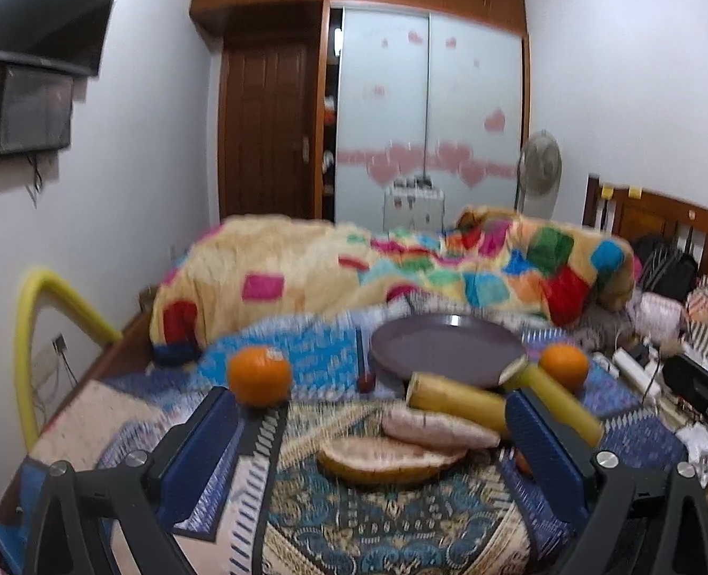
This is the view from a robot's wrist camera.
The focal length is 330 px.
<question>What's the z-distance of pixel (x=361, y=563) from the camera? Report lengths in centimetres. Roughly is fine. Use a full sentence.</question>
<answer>Looking through the camera, pixel (x=361, y=563) is about 14 centimetres away.</answer>
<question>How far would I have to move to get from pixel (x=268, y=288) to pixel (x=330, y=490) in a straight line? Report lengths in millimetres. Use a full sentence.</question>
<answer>As the crow flies, pixel (x=268, y=288) to pixel (x=330, y=490) is 518 millimetres.</answer>
